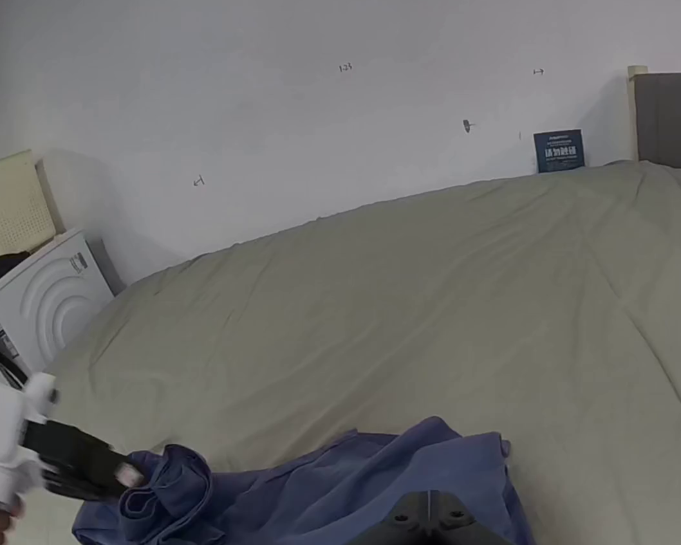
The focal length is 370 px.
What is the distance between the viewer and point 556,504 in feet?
0.62

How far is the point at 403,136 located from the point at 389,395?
40.02 inches

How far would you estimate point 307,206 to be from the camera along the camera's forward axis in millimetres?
1332

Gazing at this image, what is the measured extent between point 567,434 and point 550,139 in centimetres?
115.3

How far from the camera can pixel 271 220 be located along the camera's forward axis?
1377 mm

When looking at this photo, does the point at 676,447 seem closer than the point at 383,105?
Yes

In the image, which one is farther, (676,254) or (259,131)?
(259,131)

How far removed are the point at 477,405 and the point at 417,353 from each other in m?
0.11

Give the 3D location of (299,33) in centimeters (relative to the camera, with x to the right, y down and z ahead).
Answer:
(-17.9, -80.5, 109.3)

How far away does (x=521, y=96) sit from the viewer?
3.409ft

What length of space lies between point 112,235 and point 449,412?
5.669ft

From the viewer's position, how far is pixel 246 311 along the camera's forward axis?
0.68m

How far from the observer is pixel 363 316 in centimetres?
51.4

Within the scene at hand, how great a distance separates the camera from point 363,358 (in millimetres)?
428

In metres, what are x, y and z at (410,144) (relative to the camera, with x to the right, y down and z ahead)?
(0.215, -0.436, 1.181)

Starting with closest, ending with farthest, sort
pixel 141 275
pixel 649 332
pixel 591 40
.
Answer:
pixel 649 332 < pixel 591 40 < pixel 141 275

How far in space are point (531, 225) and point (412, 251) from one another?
234mm

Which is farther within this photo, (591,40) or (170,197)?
(170,197)

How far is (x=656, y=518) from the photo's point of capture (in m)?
0.14

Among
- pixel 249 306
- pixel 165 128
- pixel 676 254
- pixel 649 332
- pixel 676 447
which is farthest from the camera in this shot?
pixel 165 128

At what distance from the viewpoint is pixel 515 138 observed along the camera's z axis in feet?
3.61

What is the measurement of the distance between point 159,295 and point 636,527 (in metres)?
1.20

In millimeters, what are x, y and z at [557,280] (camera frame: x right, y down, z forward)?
(292, 2, 436)
